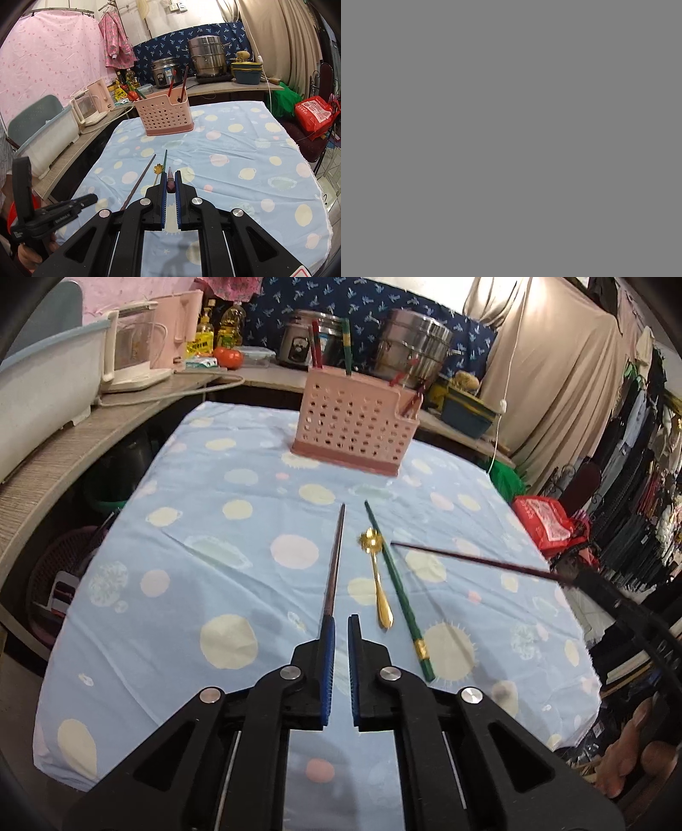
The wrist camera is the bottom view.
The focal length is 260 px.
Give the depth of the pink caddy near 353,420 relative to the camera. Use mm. Approximately 353mm
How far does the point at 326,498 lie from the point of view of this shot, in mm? Approximately 329mm
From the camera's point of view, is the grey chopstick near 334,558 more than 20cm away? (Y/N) Y
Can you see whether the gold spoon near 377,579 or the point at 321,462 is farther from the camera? The point at 321,462
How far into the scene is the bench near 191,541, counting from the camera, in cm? Approximately 22.8cm
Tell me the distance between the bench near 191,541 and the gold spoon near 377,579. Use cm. Approximately 19.0cm
